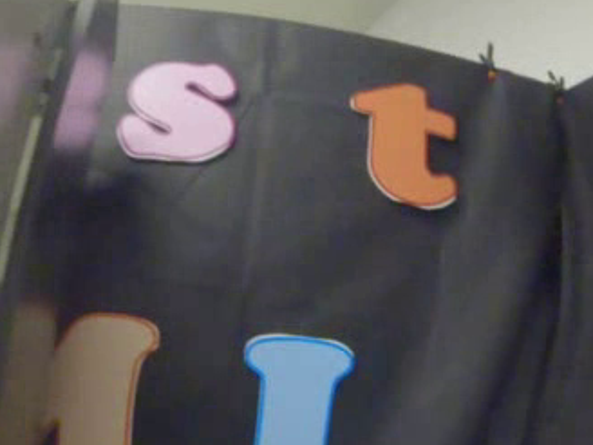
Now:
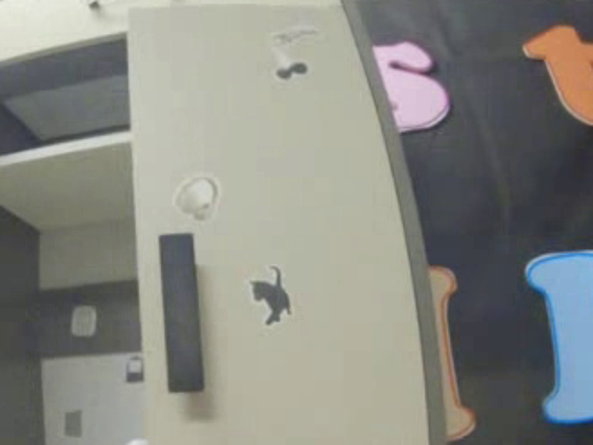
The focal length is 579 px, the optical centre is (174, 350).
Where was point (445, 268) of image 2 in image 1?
[146, 320]
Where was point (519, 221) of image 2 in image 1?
[260, 288]
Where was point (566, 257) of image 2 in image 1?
[303, 342]
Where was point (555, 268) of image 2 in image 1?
[285, 351]
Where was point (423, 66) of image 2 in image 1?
[223, 94]
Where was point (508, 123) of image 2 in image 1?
[293, 177]
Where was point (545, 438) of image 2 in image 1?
out of view
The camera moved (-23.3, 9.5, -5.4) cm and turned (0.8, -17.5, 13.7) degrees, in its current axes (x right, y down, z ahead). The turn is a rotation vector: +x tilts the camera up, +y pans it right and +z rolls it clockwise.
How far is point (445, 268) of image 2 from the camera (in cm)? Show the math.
Same point in image 1: (146, 320)
Lens distortion: too large to triangulate
Depth by eye ~ 87.1 cm
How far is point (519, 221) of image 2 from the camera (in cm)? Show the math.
Same point in image 1: (260, 288)
Lens distortion: too large to triangulate
Depth by eye ~ 83.6 cm
